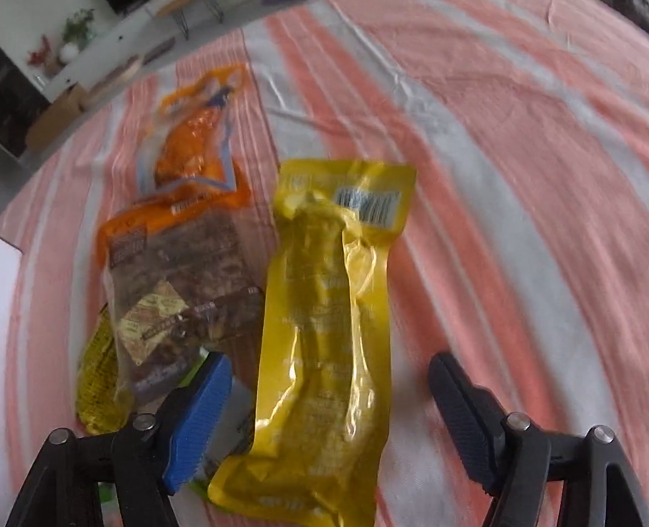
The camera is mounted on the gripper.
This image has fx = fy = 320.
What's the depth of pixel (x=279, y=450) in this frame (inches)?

3.7 in

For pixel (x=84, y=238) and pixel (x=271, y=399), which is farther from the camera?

pixel (x=84, y=238)

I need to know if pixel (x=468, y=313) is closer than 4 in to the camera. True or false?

false

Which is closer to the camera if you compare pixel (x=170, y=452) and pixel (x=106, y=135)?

pixel (x=170, y=452)

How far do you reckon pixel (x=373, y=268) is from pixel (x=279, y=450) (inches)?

2.9 in

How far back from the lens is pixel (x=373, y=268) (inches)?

4.7 in

